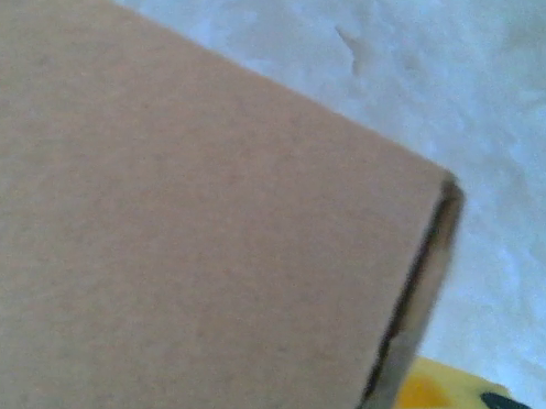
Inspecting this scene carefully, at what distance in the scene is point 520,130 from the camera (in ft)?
0.72

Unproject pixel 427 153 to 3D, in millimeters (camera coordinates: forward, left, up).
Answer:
(213, -75, 25)

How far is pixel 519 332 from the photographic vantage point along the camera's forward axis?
0.20m

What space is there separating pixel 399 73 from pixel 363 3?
4.3 centimetres

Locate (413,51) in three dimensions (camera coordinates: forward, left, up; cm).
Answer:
(22.3, -7.3, 8.0)

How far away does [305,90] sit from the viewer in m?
0.21

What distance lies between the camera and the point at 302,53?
8.54 inches

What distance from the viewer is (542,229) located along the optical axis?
0.21 meters

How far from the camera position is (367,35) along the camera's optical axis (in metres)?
0.22

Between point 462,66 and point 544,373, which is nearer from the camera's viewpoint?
point 544,373

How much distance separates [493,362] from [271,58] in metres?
0.17

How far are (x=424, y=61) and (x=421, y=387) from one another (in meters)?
0.19

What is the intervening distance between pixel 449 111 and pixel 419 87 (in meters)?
0.02

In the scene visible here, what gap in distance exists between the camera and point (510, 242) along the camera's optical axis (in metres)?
0.21

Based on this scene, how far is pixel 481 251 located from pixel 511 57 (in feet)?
0.35

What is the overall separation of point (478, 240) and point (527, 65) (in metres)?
0.10

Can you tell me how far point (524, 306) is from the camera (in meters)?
0.20

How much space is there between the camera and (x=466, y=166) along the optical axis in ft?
0.70

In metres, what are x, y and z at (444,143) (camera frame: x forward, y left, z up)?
(0.215, -0.084, 0.030)
